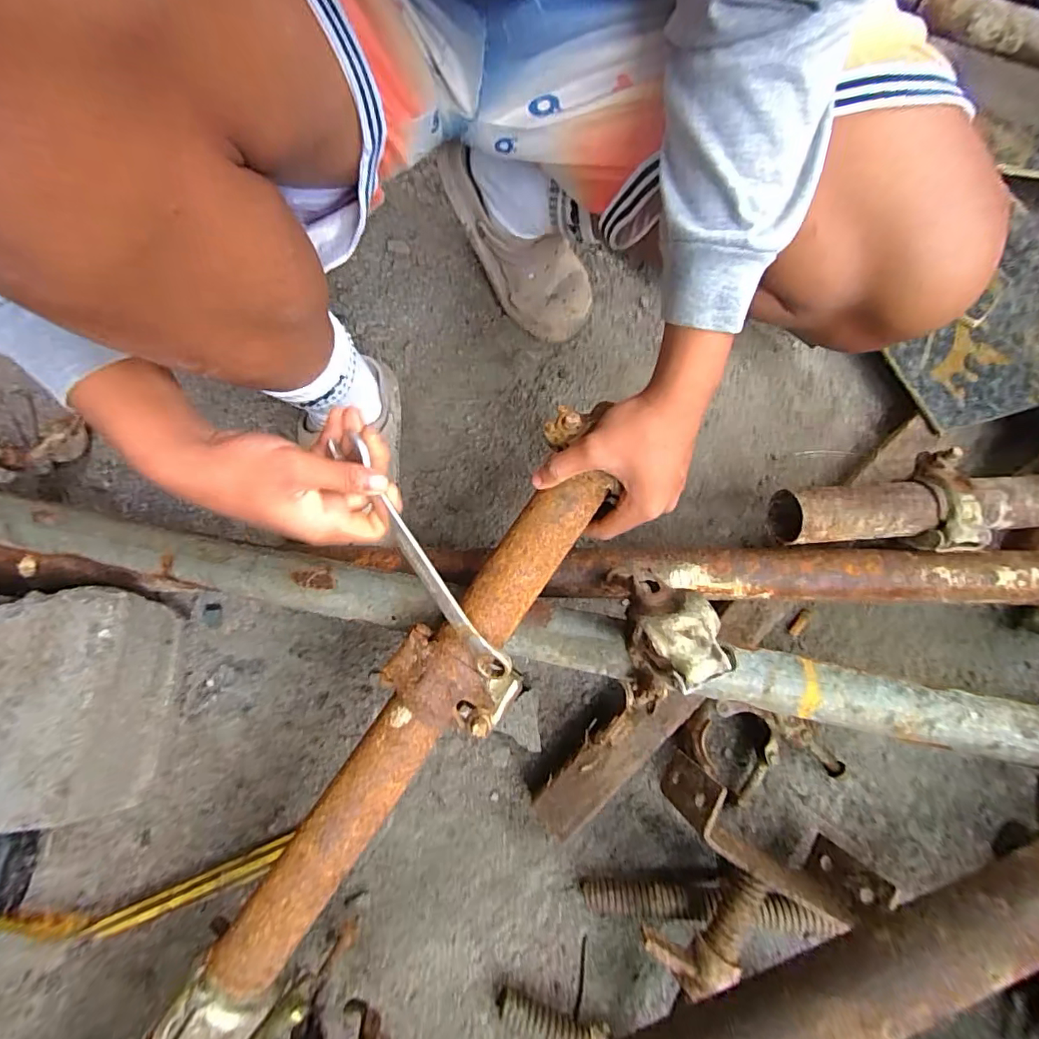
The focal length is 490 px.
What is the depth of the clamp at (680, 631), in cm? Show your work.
Endpoints: (619, 570), (647, 710)
Actual span ≈ 11.0 cm
Span in the image = sqrt((647 - 619)^2 + (710 - 570)^2) = 143 px
Depth = focal length * actual span / span in the image = 490 * 11.0 / 143 = 37.7 cm
